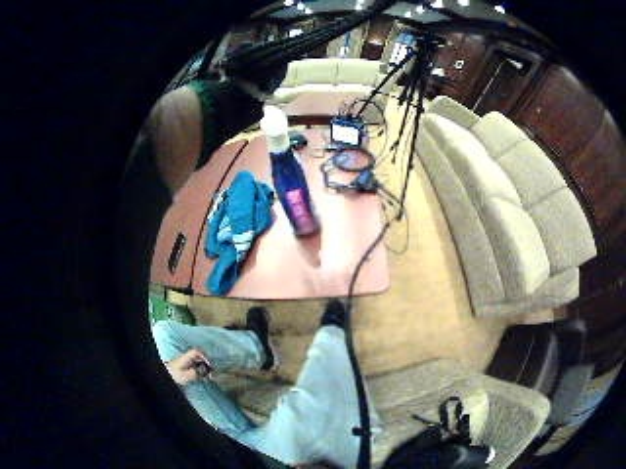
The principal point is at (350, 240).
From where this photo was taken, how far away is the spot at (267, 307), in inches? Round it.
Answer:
30 in.
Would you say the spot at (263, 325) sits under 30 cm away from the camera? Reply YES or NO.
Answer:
NO
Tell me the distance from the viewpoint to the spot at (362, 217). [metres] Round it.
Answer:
I'd say 0.45 m.
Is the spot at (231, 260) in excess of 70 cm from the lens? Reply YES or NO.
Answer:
NO
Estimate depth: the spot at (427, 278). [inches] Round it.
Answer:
That's 34 in.
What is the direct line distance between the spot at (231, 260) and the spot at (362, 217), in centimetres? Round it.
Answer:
roughly 39 cm
